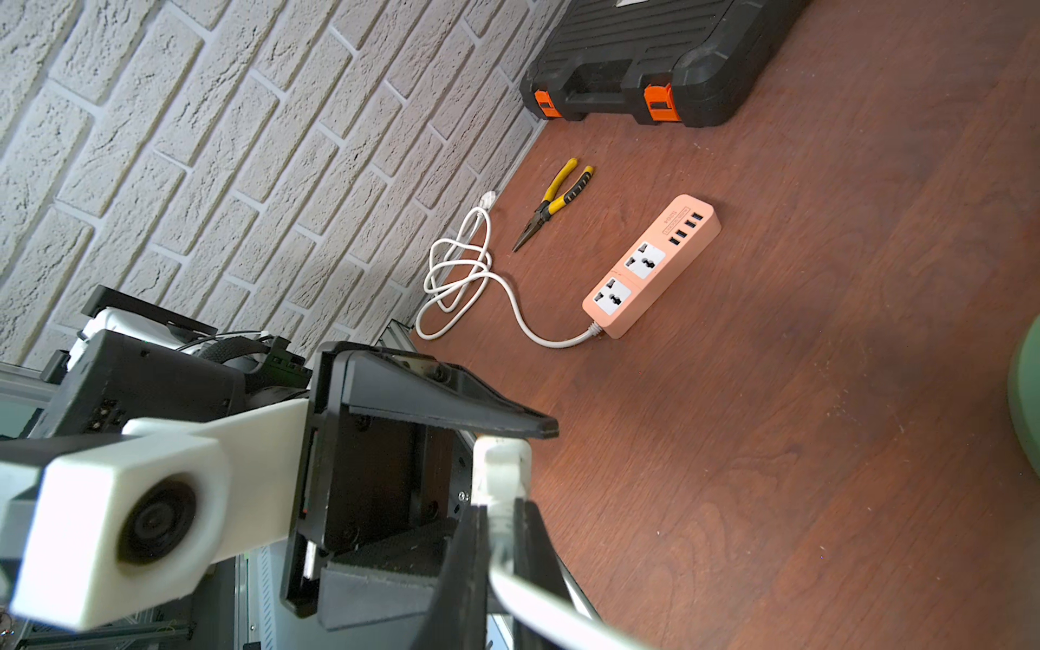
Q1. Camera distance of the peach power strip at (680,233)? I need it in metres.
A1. Roughly 0.388 m.

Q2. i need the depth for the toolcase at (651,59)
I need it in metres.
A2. I'd say 0.439 m.

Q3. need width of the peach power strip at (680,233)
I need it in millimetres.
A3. Somewhere near 56 mm.

